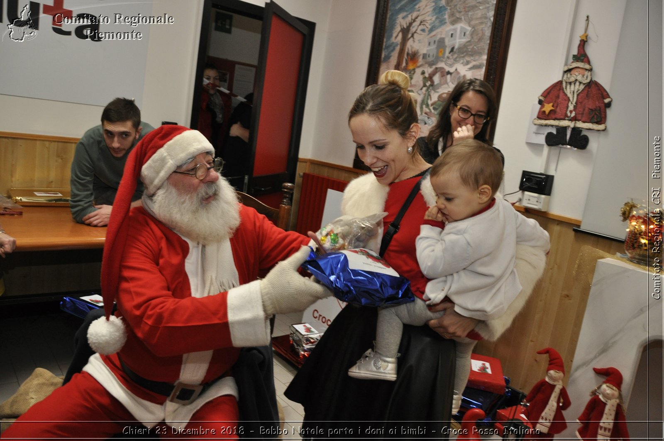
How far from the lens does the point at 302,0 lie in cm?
483

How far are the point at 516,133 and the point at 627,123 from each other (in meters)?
1.06

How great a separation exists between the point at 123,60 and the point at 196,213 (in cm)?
269

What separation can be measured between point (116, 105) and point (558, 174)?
2.83 m

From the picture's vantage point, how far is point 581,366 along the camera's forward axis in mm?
2135

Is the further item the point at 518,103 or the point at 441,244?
the point at 518,103

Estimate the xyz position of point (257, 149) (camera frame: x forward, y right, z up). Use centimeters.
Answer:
(423, -66, 63)

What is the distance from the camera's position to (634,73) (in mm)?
2225

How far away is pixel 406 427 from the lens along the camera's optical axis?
1.31m

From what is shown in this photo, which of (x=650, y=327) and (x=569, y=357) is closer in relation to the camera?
(x=650, y=327)

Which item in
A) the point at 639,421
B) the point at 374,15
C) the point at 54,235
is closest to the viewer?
the point at 639,421

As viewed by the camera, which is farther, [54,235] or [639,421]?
[54,235]

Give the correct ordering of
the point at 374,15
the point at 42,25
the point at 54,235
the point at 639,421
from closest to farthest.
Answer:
the point at 639,421 → the point at 54,235 → the point at 42,25 → the point at 374,15

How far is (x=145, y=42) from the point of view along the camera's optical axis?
152 inches

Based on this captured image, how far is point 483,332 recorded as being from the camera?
4.70 feet

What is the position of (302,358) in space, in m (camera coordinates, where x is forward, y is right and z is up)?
(3.10, -0.19, -0.91)

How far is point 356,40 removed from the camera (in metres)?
4.81

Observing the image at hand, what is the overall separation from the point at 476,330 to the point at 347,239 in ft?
1.57

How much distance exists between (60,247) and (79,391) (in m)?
1.08

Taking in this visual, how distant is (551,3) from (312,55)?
2576 mm

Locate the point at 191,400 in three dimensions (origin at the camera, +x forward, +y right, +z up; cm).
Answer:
(165, -49, -63)

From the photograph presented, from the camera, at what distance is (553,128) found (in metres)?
3.09

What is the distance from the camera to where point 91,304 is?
8.57 feet
